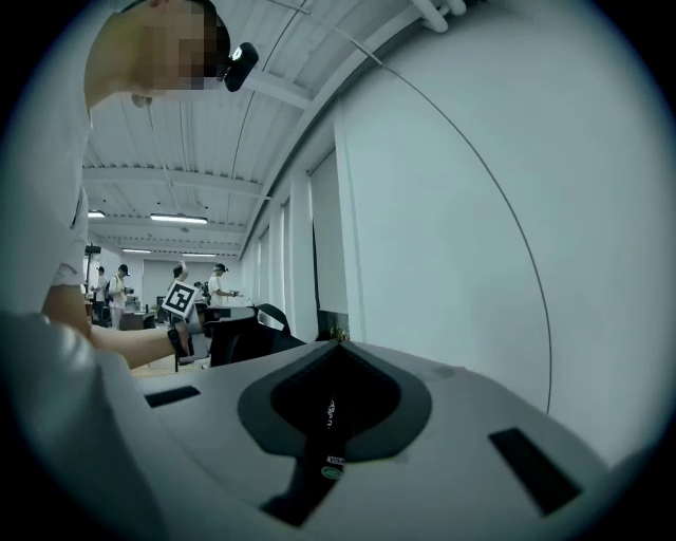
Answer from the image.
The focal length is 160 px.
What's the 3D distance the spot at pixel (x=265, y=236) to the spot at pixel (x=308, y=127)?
Close to 2.62 metres.
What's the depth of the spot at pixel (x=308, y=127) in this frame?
About 1.43 metres.
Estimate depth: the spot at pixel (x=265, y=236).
Depth: 3.48 metres.
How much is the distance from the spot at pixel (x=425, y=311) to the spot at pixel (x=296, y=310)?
Roughly 1.25 metres in a straight line.
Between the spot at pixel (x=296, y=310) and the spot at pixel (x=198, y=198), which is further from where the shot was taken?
The spot at pixel (x=198, y=198), I'd say.
